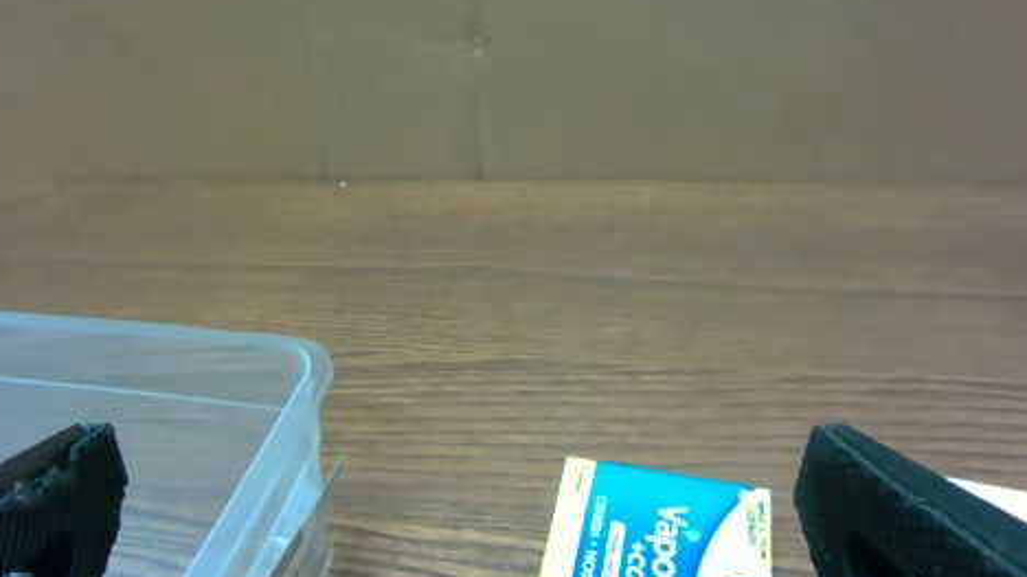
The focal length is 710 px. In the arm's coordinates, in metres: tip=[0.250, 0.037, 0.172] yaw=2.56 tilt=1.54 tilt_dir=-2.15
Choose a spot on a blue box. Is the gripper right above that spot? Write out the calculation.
Blue box: at (659, 536)
Going straight down, the gripper lands: below the image
Gap right in the image ≈ 0.065 m
Gap up in the image ≈ 0.114 m
Image right, in the arm's axes = (cos(yaw), sin(yaw)) = (cos(2.56), sin(2.56)) = (-0.836, 0.549)
Image up, in the arm's axes = (-sin(yaw), cos(yaw)) = (-0.549, -0.836)
Move = gap right * image right + gap up * image up = 0.065 * (-0.836, 0.549) + 0.114 * (-0.549, -0.836) = (-0.117, -0.060) m
New position = tip + move = (0.250, 0.037) + (-0.117, -0.060) = (0.133, -0.023) m
Distance to move = sqrt((-0.117)^2 + (-0.060)^2) = 0.131 m
Lined up (within 0.02 m)? 0.131 >= 0.02, so no
